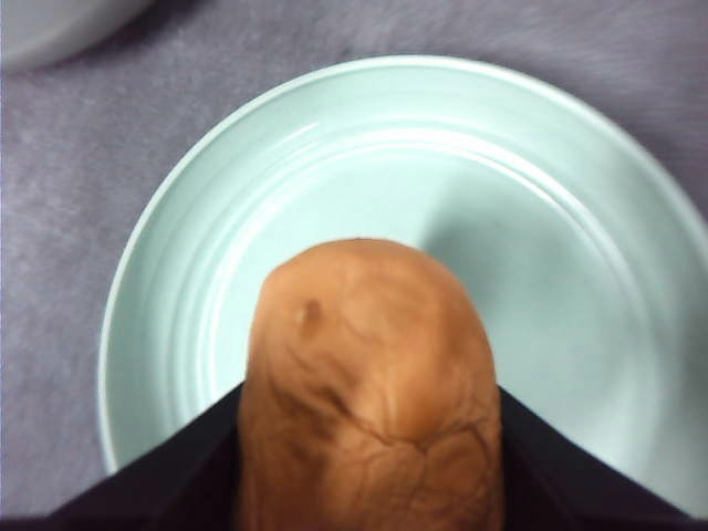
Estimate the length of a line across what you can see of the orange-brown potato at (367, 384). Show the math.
True size ≈ 4.7 cm
Edge pixels: (245, 384), (496, 384)
Size in the image = 496 − 245 = 251 px
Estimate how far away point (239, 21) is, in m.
0.209
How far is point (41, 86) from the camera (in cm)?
23.4
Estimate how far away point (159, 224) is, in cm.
18.1
